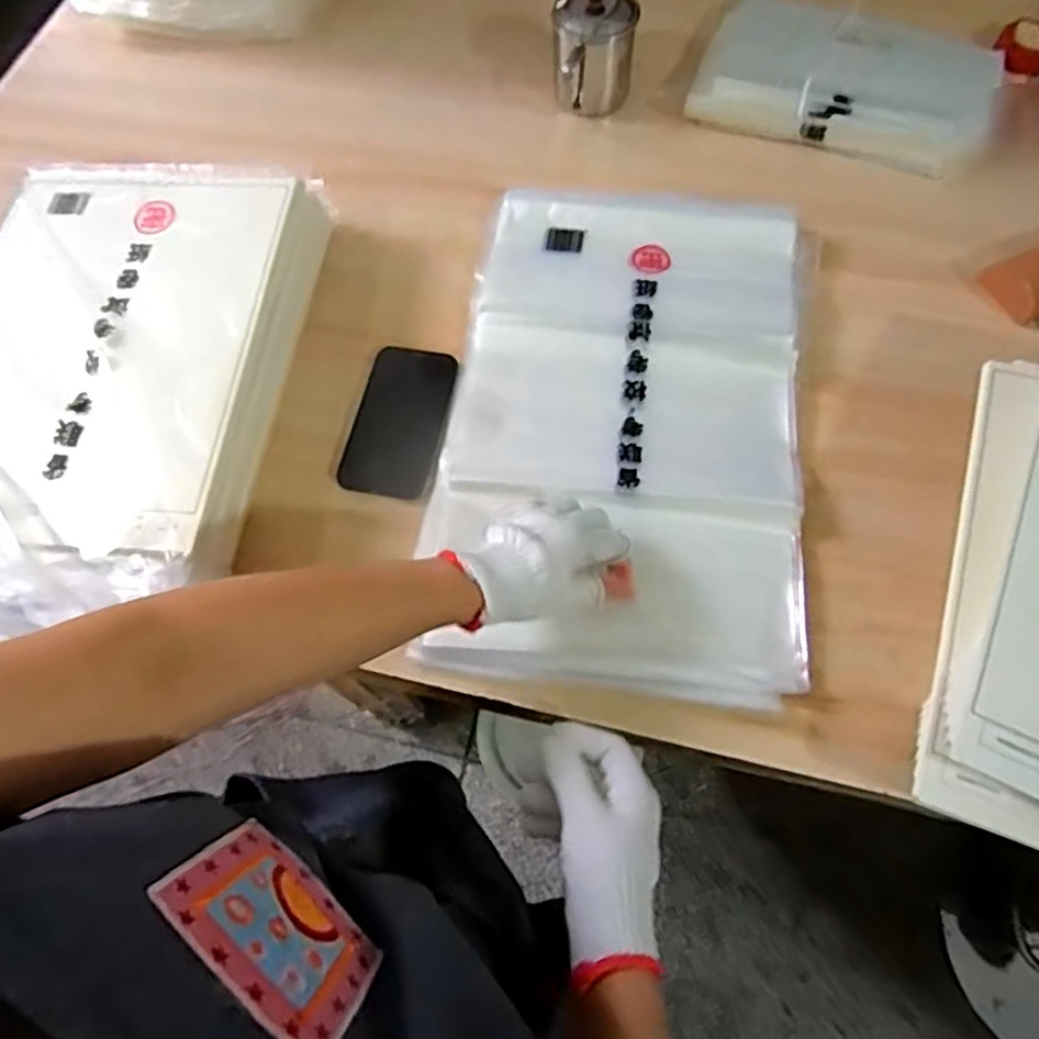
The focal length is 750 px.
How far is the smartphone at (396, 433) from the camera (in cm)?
67.5
